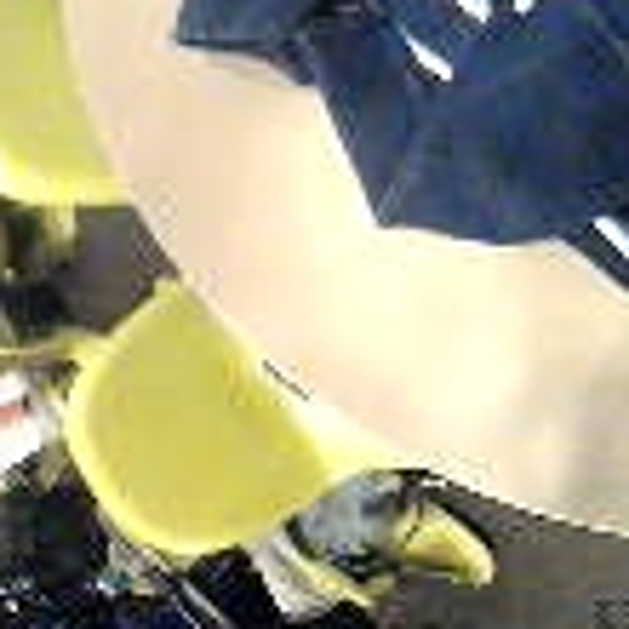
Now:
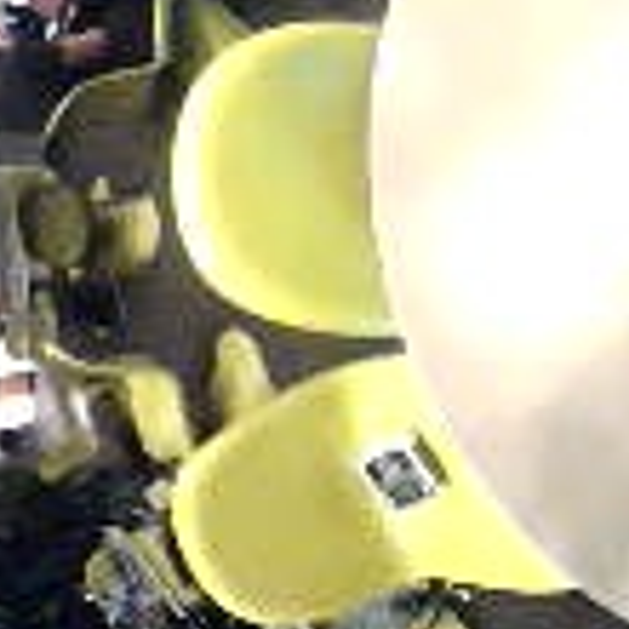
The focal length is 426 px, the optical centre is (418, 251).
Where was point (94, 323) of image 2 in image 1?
[52, 320]
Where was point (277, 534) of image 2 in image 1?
[182, 452]
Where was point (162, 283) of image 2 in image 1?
[99, 258]
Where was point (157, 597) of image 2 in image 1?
[143, 559]
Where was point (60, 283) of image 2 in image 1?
[6, 291]
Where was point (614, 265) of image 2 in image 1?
out of view
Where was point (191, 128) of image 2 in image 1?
out of view
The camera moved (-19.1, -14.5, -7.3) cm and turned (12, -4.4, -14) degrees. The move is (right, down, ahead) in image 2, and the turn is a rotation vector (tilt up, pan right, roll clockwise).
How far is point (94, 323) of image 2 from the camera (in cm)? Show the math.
Match in image 1: (52, 320)
Lens distortion: too large to triangulate
Estimated depth: about 261.1 cm
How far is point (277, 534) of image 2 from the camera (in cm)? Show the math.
Match in image 1: (182, 452)
Lens distortion: too large to triangulate
Estimated depth: about 67.1 cm
